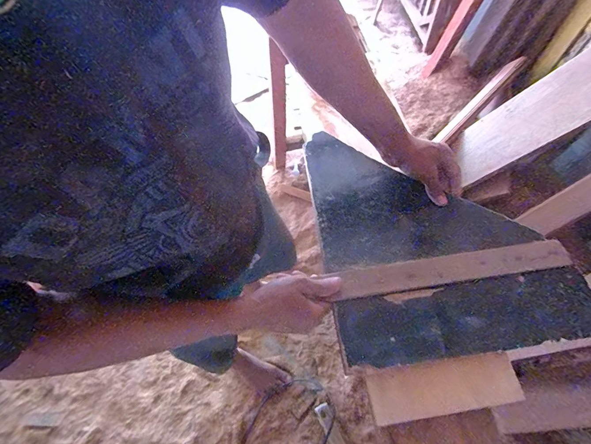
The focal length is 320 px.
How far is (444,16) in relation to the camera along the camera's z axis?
5.019ft

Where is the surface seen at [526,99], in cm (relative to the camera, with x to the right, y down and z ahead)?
(71.3, -37.7, 98.2)

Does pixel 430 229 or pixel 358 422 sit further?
pixel 358 422

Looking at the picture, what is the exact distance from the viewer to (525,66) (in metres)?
1.182

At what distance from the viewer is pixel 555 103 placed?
92.5 centimetres

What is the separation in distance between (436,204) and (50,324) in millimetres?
527

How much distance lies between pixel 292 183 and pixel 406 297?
1029 mm

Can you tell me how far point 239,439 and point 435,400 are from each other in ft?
2.783

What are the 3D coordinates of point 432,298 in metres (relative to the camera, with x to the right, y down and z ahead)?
(0.193, 0.108, 0.449)

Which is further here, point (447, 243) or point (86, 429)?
point (86, 429)

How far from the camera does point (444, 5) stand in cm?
152.5

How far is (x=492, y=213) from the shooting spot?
50.4cm

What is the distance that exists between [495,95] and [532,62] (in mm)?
148

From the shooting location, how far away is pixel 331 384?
106.0cm

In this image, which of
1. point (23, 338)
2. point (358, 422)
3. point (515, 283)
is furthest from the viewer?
point (358, 422)

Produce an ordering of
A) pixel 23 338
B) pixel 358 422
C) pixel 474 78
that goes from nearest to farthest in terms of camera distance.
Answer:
pixel 23 338, pixel 358 422, pixel 474 78

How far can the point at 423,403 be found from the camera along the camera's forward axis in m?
0.397

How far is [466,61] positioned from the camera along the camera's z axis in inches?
51.64

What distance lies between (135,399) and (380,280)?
1050mm

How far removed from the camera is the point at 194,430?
1.028 m

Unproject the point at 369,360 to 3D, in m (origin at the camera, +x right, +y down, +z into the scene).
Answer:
(0.097, 0.181, 0.417)

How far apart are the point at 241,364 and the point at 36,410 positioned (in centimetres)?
70.5

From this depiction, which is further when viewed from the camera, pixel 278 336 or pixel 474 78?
pixel 474 78
